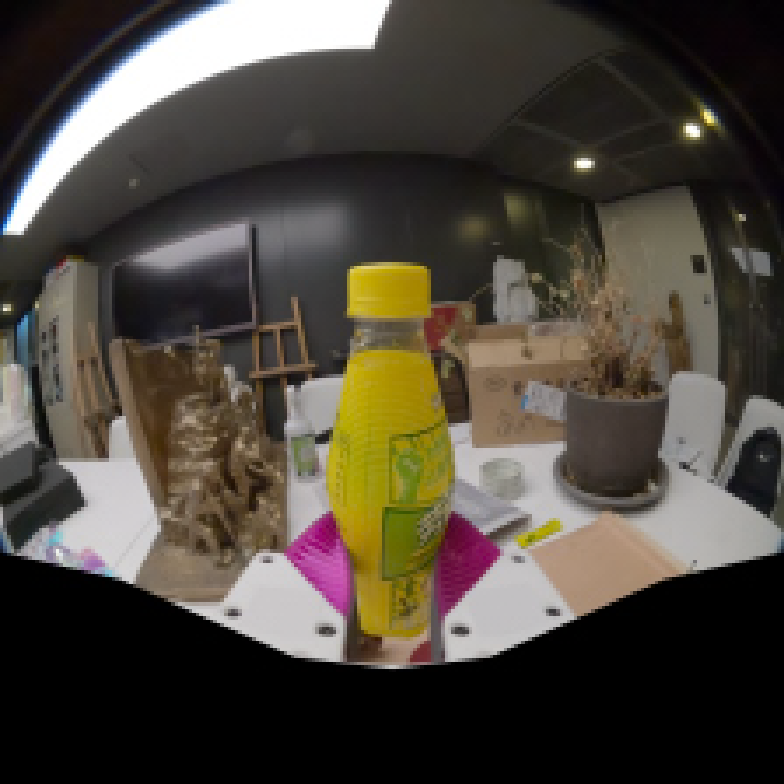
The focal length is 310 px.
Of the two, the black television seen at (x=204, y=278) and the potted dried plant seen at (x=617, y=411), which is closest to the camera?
the potted dried plant
